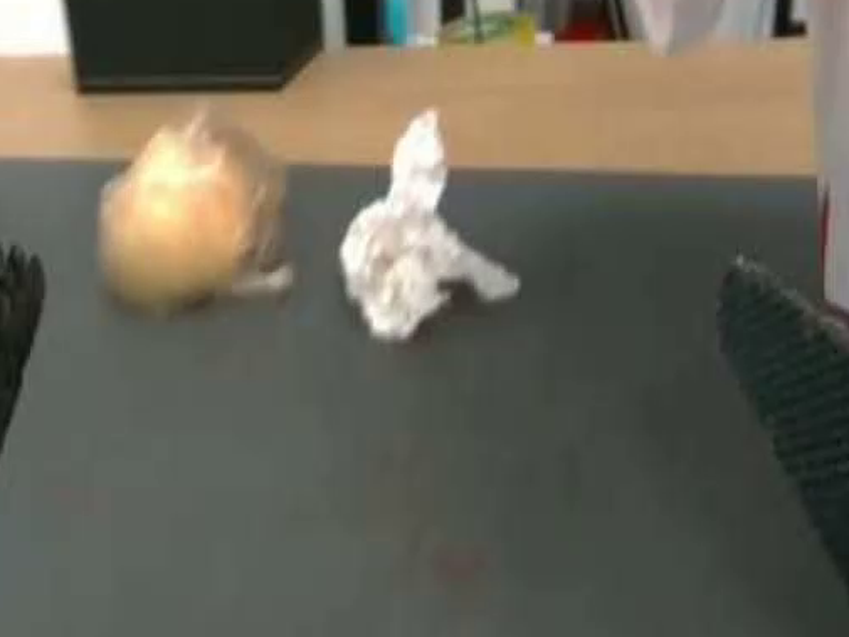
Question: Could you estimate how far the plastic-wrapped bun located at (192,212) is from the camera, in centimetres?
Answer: Approximately 38.8 centimetres.

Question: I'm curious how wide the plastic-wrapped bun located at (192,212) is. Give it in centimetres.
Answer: Roughly 8.9 centimetres.

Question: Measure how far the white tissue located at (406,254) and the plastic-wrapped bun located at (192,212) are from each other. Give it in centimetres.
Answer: About 10.1 centimetres apart.

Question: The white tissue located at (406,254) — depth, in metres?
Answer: Estimated at 0.373 metres.

